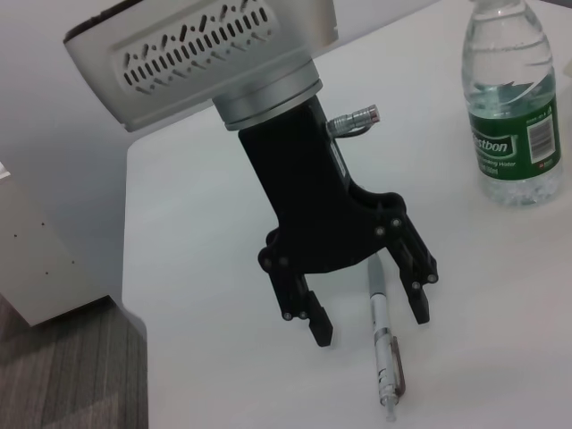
**How far back from the lens is the pen?**
Maybe 352 mm.

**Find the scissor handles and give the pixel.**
No scissor handles in view, so I can't say.

**depth from camera for the bottle**
365 mm or so.

